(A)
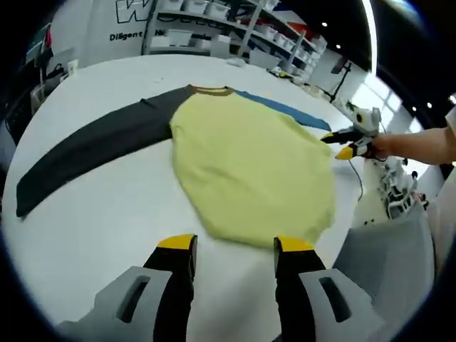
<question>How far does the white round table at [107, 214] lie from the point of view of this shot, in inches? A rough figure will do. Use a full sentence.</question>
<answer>Judging by eye, the white round table at [107, 214] is 4 in from the camera.</answer>
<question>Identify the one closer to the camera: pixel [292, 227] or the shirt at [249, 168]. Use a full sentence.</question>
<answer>Measured from the camera, the closer of pixel [292, 227] and the shirt at [249, 168] is pixel [292, 227].</answer>
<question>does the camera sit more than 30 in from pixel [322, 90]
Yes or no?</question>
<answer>yes</answer>
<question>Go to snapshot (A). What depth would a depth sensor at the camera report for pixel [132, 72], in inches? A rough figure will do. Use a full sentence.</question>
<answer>The depth of pixel [132, 72] is 15 in.</answer>
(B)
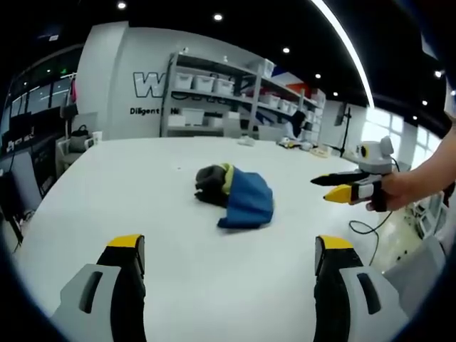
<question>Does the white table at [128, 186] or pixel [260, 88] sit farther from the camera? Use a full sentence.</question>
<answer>From the camera's viewpoint, the farther of the white table at [128, 186] and pixel [260, 88] is pixel [260, 88].</answer>
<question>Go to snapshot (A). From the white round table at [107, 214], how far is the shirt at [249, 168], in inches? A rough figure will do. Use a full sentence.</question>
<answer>The segment joining the white round table at [107, 214] and the shirt at [249, 168] has a length of 7 in.</answer>
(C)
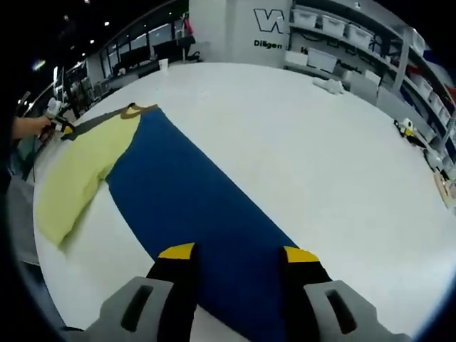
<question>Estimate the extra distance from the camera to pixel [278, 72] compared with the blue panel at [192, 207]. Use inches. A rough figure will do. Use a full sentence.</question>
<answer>Measured from the camera, pixel [278, 72] sits behind the blue panel at [192, 207] by 18 in.</answer>
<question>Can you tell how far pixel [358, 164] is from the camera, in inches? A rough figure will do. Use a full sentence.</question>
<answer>The estimated depth of pixel [358, 164] from the camera is 8 in.</answer>
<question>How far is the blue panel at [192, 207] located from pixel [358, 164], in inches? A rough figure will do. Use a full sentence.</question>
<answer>Taking depth into account, the blue panel at [192, 207] and pixel [358, 164] are 10 in apart.</answer>
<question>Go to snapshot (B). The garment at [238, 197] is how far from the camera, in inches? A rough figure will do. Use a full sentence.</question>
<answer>The garment at [238, 197] appears at a camera distance of 12 in.</answer>
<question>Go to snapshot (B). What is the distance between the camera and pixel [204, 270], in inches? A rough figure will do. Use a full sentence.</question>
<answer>The z-distance from the camera to pixel [204, 270] is 7 in.</answer>
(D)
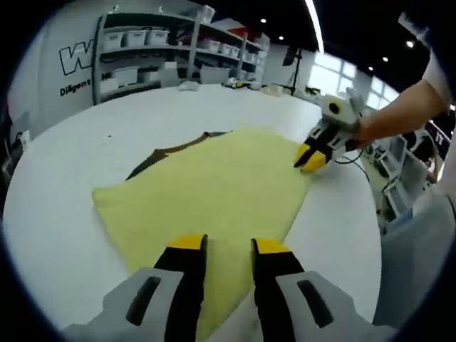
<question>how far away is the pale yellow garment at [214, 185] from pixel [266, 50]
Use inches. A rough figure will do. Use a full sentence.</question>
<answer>The direct distance between pixel [266, 50] and the pale yellow garment at [214, 185] works out to 224 in.</answer>
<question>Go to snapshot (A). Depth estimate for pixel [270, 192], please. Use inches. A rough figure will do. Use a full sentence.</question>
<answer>From the lens, pixel [270, 192] is about 8 in away.</answer>
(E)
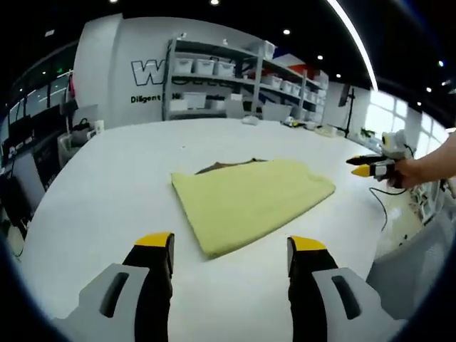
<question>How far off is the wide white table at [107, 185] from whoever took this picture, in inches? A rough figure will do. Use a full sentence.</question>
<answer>Judging by eye, the wide white table at [107, 185] is 10 in from the camera.</answer>
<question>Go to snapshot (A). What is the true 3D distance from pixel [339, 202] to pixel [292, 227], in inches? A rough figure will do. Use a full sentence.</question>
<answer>Pixel [339, 202] and pixel [292, 227] sit about 6 in from each other.</answer>
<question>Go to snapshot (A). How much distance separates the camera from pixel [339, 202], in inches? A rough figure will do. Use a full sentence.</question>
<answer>Pixel [339, 202] lies at roughly 9 in from the camera.</answer>
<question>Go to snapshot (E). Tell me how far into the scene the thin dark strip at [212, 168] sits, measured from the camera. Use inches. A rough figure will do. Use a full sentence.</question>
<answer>The camera is separated from the thin dark strip at [212, 168] by 15 in.</answer>
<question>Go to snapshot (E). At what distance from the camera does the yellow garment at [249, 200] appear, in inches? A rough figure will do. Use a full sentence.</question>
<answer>The range from the camera to the yellow garment at [249, 200] is 11 in.</answer>
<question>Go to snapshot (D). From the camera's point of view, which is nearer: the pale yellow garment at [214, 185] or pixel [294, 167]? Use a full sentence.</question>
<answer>Between the pale yellow garment at [214, 185] and pixel [294, 167], the one closer to the camera is the pale yellow garment at [214, 185].</answer>
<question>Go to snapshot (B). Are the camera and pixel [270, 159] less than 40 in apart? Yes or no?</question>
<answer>yes</answer>
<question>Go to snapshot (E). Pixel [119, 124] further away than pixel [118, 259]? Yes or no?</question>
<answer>yes</answer>
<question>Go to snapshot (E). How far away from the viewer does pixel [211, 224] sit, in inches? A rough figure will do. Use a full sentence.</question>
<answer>Pixel [211, 224] appears at a camera distance of 8 in.</answer>
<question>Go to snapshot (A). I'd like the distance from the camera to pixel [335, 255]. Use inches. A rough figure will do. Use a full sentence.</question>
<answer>Pixel [335, 255] has a depth from the camera of 6 in.</answer>
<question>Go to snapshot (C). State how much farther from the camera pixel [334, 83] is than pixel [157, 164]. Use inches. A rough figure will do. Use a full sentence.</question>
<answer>The distance from the camera to pixel [334, 83] exceeds that to pixel [157, 164] by 10 in.</answer>
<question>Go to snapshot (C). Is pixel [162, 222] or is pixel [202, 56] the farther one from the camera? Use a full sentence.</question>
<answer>When pixel [162, 222] and pixel [202, 56] are compared by camera distance, the farther is pixel [202, 56].</answer>
